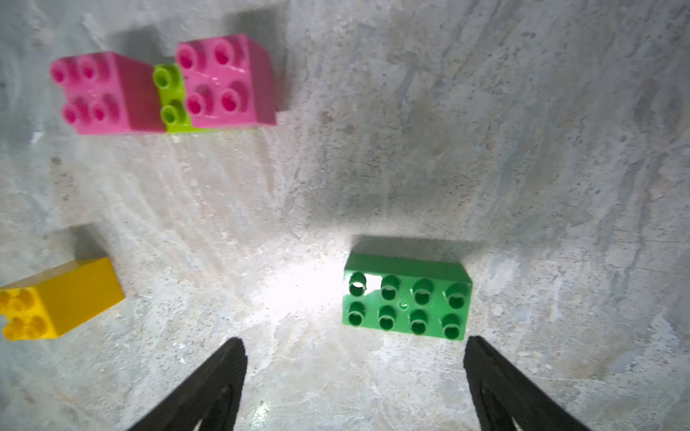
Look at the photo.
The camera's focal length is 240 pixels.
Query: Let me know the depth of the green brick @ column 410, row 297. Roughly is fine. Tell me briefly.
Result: The green brick @ column 410, row 297 is at a depth of 0.12 m.
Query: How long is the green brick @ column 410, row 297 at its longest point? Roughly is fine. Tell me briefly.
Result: End to end, the green brick @ column 410, row 297 spans about 0.06 m.
